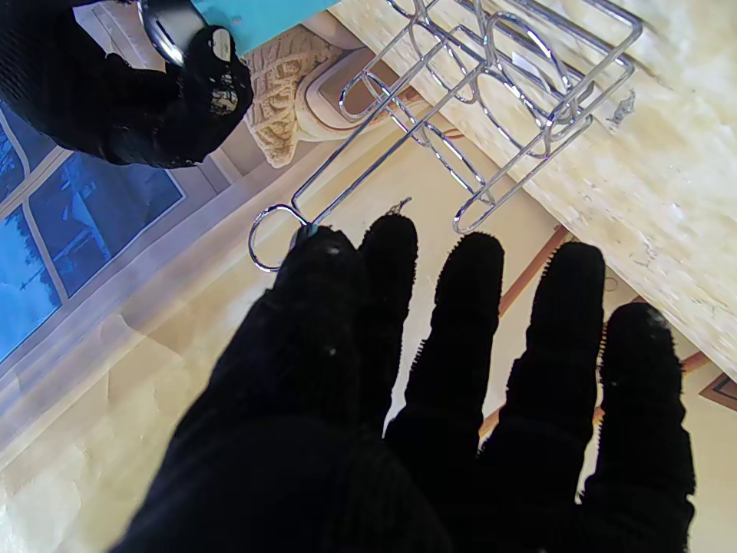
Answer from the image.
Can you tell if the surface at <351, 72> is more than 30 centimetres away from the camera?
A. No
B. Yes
B
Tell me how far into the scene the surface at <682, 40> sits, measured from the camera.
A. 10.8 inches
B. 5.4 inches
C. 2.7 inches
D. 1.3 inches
B
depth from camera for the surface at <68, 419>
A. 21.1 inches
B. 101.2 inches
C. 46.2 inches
A
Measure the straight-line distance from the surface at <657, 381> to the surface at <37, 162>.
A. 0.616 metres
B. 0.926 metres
B
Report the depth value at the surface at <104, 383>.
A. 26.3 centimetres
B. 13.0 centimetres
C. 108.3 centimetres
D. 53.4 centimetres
D
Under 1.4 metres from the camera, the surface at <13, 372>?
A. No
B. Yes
B
